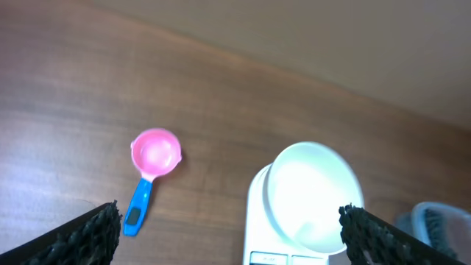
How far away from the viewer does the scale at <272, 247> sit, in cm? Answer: 38
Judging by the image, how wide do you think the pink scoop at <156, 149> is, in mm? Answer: 75
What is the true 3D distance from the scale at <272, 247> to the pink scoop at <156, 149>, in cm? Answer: 25
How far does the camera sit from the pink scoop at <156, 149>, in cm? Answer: 40
